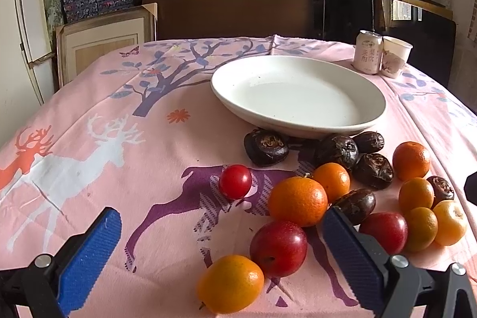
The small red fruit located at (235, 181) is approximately 2.8cm in width.
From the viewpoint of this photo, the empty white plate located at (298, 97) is 35.3cm away.
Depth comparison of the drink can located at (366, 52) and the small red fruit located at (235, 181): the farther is the drink can.
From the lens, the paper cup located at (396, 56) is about 40.6cm away.
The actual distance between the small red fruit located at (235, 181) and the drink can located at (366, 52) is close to 44.5cm.
